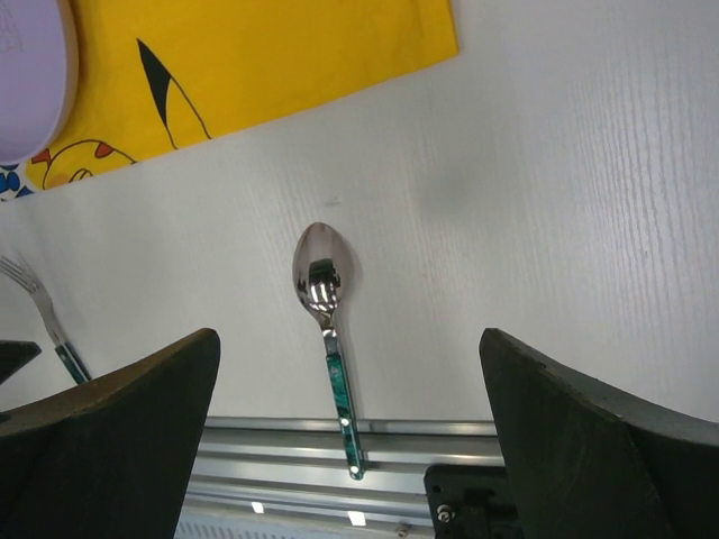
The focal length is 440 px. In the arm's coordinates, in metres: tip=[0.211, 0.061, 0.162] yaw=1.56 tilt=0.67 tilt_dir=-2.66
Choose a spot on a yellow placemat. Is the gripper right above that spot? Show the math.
Yellow placemat: pixel (178, 73)
Where the gripper would land: (433, 241)
Error right in the image ≈ -0.186 m
Error up in the image ≈ 0.107 m
Image right, in the arm's axes = (cos(yaw), sin(yaw)) = (cos(1.56), sin(1.56)) = (0.011, 1.000)
Image up, in the arm's axes = (-sin(yaw), cos(yaw)) = (-1.000, 0.011)
Move = error right × image right + error up × image up = -0.186 × (0.011, 1.000) + 0.107 × (-1.000, 0.011) = (-0.109, -0.185) m
Goal = tip + move = (0.211, 0.061) + (-0.109, -0.185) = (0.102, -0.124) m
Length of the move = √((-0.109)² + (-0.185)²) = 0.215 m
Lined up (within 0.02 m)? 0.215 ≥ 0.02, so no
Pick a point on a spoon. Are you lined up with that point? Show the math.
Spoon: pixel (322, 263)
Where the gripper would land: (433, 241)
Error right in the image ≈ -0.074 m
Error up in the image ≈ -0.021 m
Image right, in the arm's axes = (cos(yaw), sin(yaw)) = (cos(1.56), sin(1.56)) = (0.011, 1.000)
Image up, in the arm's axes = (-sin(yaw), cos(yaw)) = (-1.000, 0.011)
Move = error right × image right + error up × image up = -0.074 × (0.011, 1.000) + (-0.021) × (-1.000, 0.011) = (0.020, -0.074) m
Goal = tip + move = (0.211, 0.061) + (0.020, -0.074) = (0.231, -0.013) m
Length of the move = √(0.020² + (-0.074)²) = 0.077 m
Lined up (within 0.02 m)? 0.077 ≥ 0.02, so no
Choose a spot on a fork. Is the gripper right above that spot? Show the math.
Fork: pixel (20, 274)
Where the gripper would land: (433, 241)
Error right in the image ≈ -0.413 m
Error up in the image ≈ -0.070 m
Image right, in the arm's axes = (cos(yaw), sin(yaw)) = (cos(1.56), sin(1.56)) = (0.011, 1.000)
Image up, in the arm's axes = (-sin(yaw), cos(yaw)) = (-1.000, 0.011)
Move = error right × image right + error up × image up = -0.413 × (0.011, 1.000) + (-0.070) × (-1.000, 0.011) = (0.065, -0.414) m
Goal = tip + move = (0.211, 0.061) + (0.065, -0.414) = (0.276, -0.353) m
Length of the move = √(0.065² + (-0.414)²) = 0.419 m
Lined up (within 0.02 m)? 0.419 ≥ 0.02, so no
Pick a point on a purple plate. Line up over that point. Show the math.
Purple plate: pixel (38, 42)
Where the gripper would land: (433, 241)
Error right in the image ≈ -0.312 m
Error up in the image ≈ 0.133 m
Image right, in the arm's axes = (cos(yaw), sin(yaw)) = (cos(1.56), sin(1.56)) = (0.011, 1.000)
Image up, in the arm's axes = (-sin(yaw), cos(yaw)) = (-1.000, 0.011)
Move = error right × image right + error up × image up = -0.312 × (0.011, 1.000) + 0.133 × (-1.000, 0.011) = (-0.136, -0.311) m
Goal = tip + move = (0.211, 0.061) + (-0.136, -0.311) = (0.075, -0.250) m
Length of the move = √((-0.136)² + (-0.311)²) = 0.339 m
Lined up already (within 0.02 m)? 0.339 ≥ 0.02, so no
